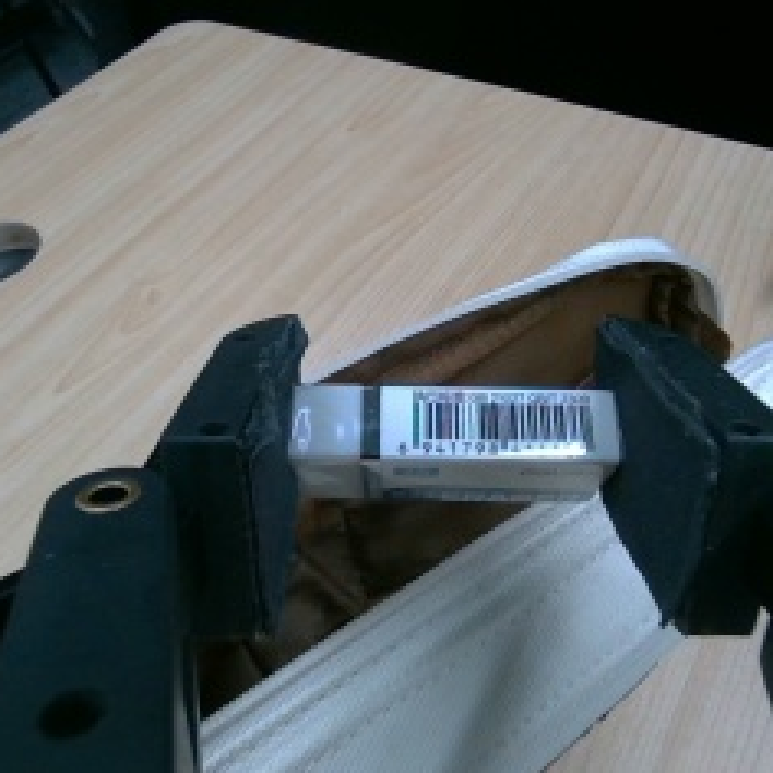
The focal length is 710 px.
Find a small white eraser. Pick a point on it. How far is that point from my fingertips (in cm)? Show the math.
Where the fingertips would meet: at (467, 434), depth ≈ 11.2 cm
Small white eraser: at (453, 440), depth ≈ 9.5 cm
Forward = object depth − fingertip depth = 9.5 − 11.2 = -1.7 cm
Right of the fingertips ≈ -0.4 cm
Down from the fingertips ≈ 0.0 cm
Distance = √(forward² + right² + down²) = √((-1.7)² + (-0.4)² + 0.0²) = 1.7 cm
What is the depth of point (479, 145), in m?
0.393
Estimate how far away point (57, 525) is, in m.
0.068
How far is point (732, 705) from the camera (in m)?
0.204
